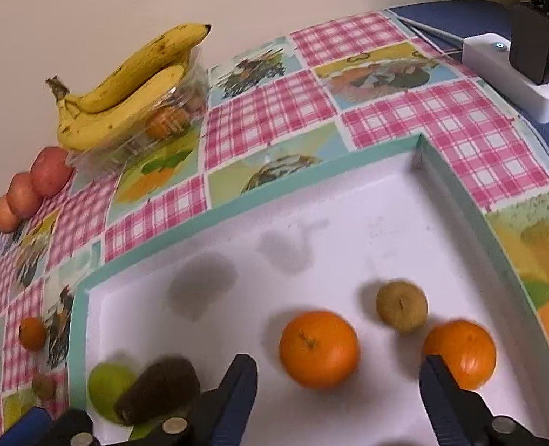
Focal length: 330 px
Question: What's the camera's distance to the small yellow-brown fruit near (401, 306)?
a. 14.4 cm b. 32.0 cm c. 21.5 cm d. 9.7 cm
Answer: a

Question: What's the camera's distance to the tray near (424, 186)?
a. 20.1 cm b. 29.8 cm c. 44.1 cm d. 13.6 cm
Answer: a

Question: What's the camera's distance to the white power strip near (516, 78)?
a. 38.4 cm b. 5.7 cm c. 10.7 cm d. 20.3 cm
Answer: d

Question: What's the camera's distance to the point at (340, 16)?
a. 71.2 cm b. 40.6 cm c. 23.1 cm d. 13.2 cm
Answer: b

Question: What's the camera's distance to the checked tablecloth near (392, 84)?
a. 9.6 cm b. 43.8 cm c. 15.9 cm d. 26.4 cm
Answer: d

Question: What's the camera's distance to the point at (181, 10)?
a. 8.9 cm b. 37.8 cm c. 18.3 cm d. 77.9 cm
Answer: b

